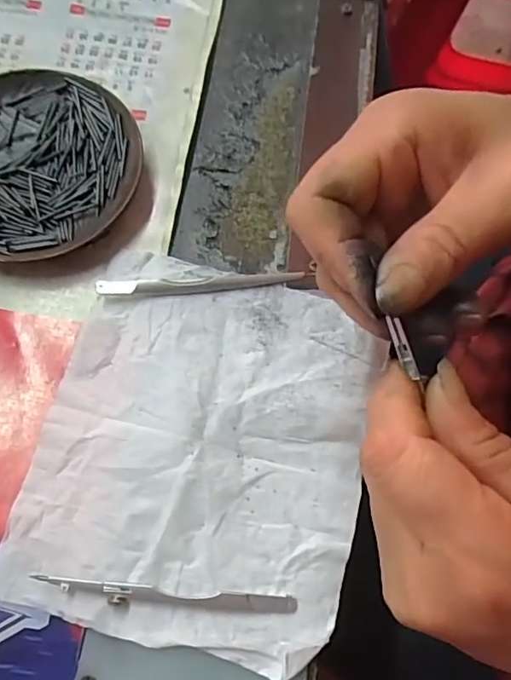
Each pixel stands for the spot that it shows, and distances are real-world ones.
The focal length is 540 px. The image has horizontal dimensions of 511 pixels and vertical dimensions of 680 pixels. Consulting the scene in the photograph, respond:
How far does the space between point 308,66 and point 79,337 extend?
213 millimetres

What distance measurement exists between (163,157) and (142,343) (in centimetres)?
11.1

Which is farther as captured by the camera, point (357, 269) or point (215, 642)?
point (215, 642)

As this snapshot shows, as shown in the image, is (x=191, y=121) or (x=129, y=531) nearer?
(x=129, y=531)

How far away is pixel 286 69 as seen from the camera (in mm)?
337

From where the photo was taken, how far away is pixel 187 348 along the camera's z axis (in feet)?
0.848

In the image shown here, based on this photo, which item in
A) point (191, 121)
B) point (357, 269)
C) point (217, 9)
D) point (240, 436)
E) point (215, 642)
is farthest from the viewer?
point (217, 9)

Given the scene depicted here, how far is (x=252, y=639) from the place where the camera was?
0.217m

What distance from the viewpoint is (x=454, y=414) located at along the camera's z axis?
6.99 inches

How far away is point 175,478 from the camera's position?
0.234 m

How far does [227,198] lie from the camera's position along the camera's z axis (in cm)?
30.4

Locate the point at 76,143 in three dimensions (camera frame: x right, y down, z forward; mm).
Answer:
(-97, -106, 294)

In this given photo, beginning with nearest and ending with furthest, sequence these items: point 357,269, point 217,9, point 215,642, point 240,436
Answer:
point 357,269 < point 215,642 < point 240,436 < point 217,9

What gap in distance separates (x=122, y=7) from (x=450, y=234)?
0.286 meters

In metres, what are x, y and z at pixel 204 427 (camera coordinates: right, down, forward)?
(-0.024, 0.040, 0.243)

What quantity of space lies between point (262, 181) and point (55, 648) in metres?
0.254

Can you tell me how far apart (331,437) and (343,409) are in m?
0.014

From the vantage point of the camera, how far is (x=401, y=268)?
0.172m

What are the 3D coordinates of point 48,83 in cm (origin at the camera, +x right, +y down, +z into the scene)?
(-11.7, -14.4, 30.5)

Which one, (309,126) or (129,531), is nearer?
(129,531)

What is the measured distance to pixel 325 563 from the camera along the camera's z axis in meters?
0.230

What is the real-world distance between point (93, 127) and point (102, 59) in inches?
2.45

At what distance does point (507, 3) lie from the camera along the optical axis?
1290 millimetres
